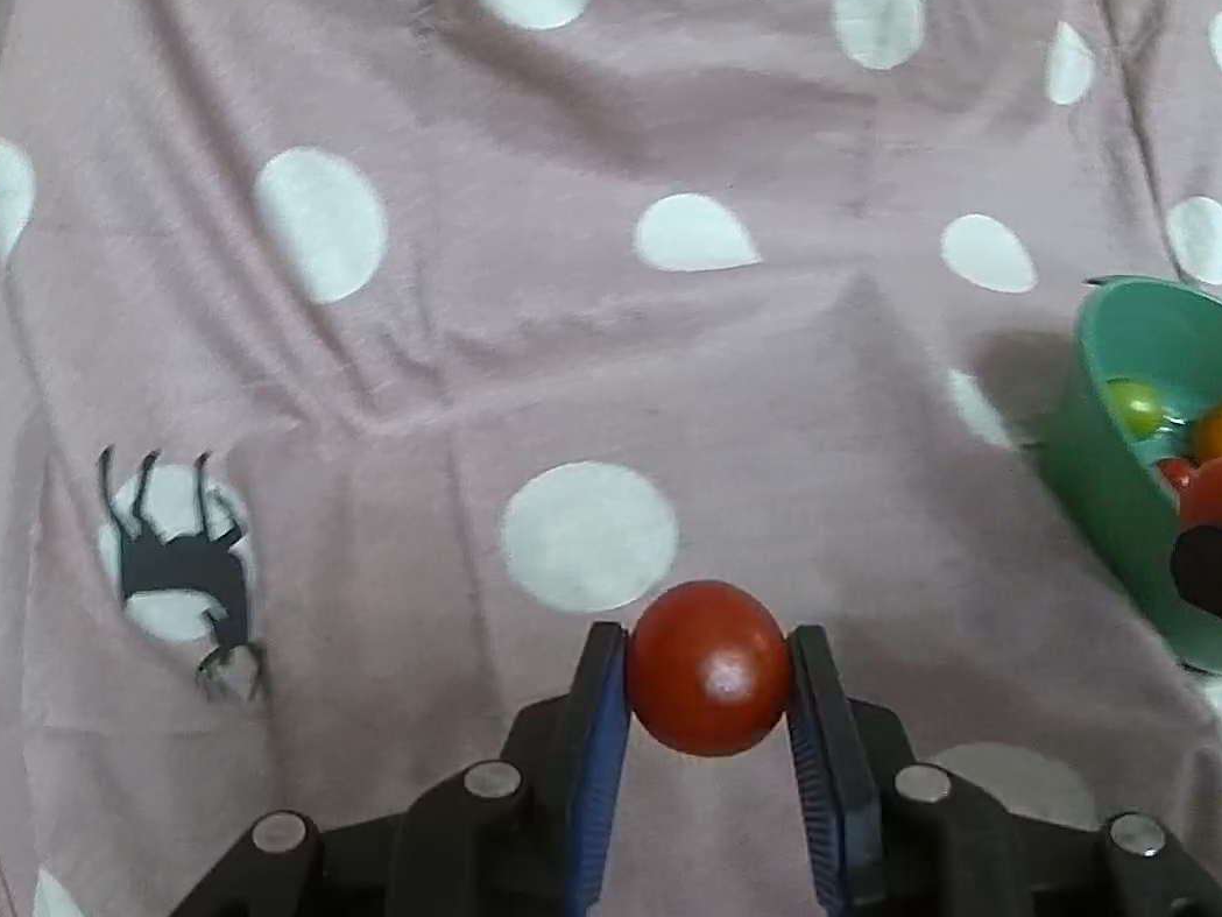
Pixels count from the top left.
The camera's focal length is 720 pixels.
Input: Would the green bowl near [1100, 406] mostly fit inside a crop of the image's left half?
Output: no
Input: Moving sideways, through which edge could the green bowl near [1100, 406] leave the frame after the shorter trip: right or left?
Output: right
